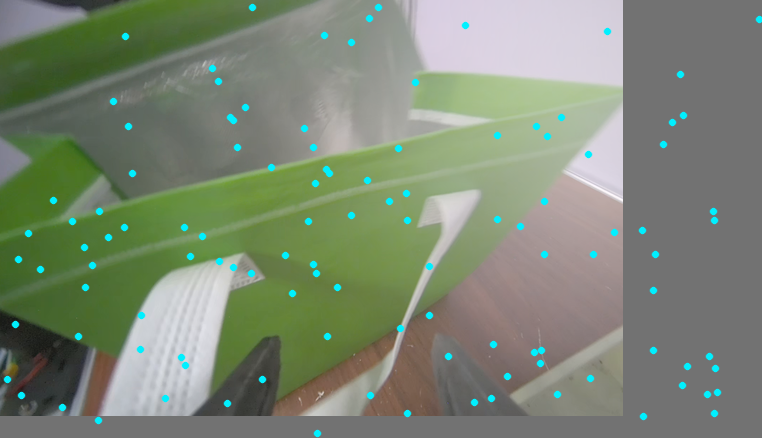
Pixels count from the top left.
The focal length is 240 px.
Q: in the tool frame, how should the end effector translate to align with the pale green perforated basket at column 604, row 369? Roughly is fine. 229 mm right, 122 mm down
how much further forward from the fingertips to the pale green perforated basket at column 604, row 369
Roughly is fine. approximately 70 mm
